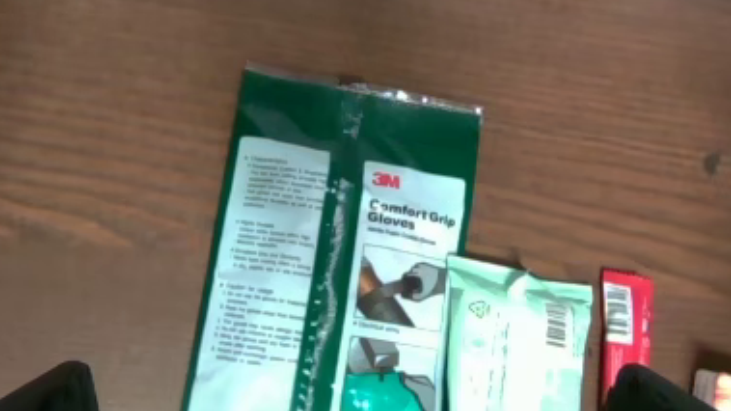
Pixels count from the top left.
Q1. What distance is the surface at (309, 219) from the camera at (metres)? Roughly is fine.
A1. About 0.33 metres

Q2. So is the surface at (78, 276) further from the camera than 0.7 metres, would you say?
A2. No

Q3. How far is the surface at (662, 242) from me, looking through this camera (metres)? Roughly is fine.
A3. About 0.38 metres

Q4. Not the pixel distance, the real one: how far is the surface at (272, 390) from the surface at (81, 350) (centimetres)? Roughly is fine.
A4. About 10 centimetres

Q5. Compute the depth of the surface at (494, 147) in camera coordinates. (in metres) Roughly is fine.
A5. About 0.37 metres

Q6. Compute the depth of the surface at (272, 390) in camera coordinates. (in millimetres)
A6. About 311 millimetres

